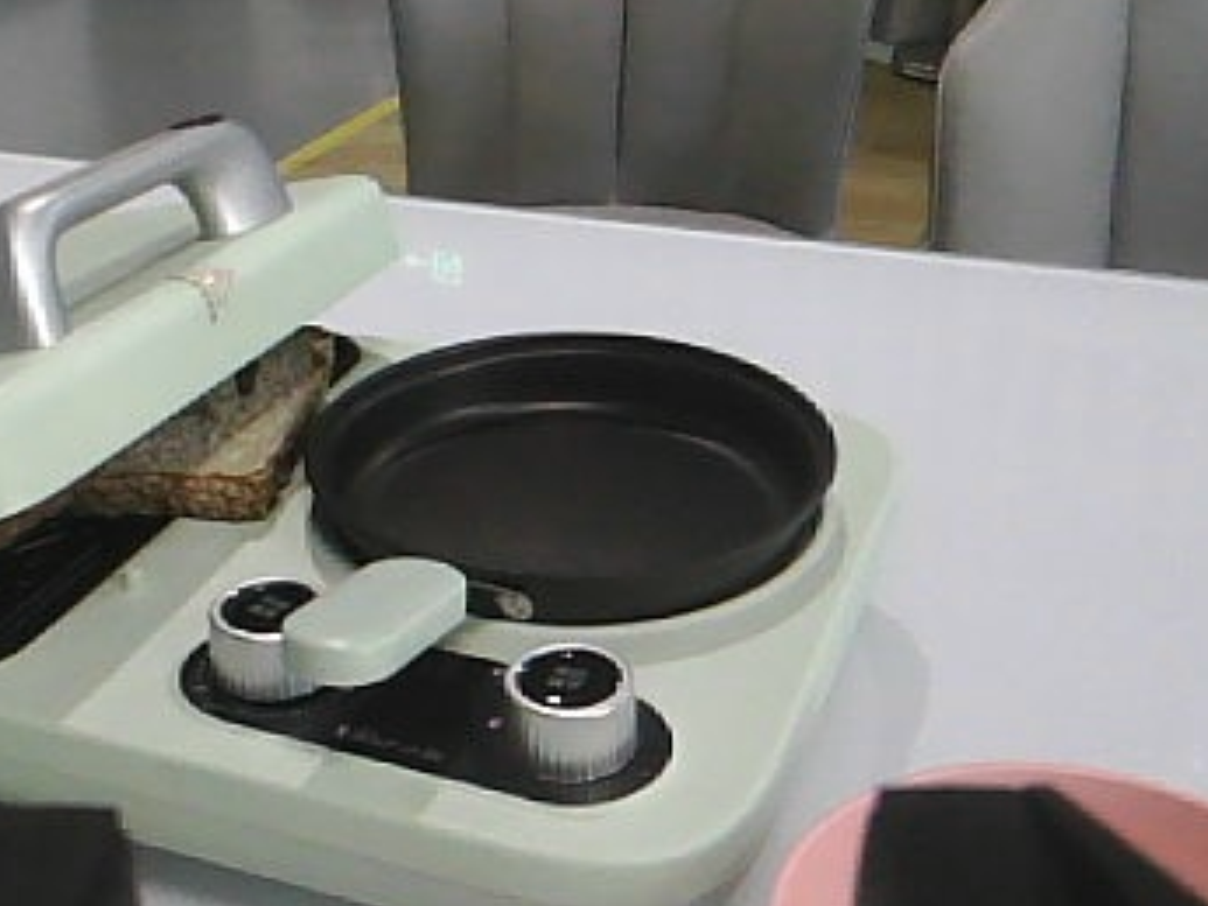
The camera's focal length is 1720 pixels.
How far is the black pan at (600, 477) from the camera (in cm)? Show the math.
Actual size ≈ 15.6 cm
Edge pixels: (309, 477), (831, 477)
Apparent size = 831 - 309 = 522 px
Distance = focal length · actual size / apparent size = 1720 · 15.6 / 522 = 51.4 cm
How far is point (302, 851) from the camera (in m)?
0.43
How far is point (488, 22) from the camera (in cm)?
176.1
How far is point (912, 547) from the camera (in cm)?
62.6
